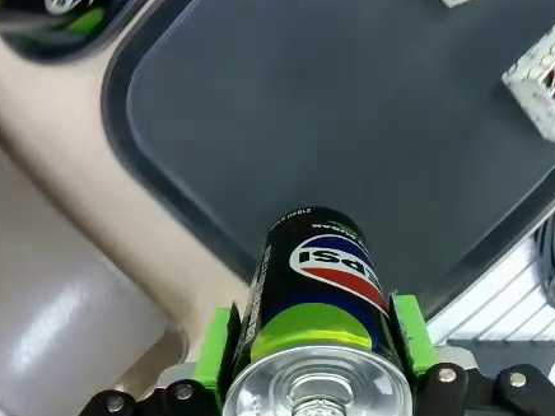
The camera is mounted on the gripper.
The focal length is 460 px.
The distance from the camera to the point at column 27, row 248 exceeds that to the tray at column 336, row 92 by 4.9 cm.
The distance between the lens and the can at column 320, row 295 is 12.3 cm.
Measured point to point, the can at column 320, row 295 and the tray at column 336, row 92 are 17.2 cm apart.
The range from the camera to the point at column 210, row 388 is 10.8 cm.
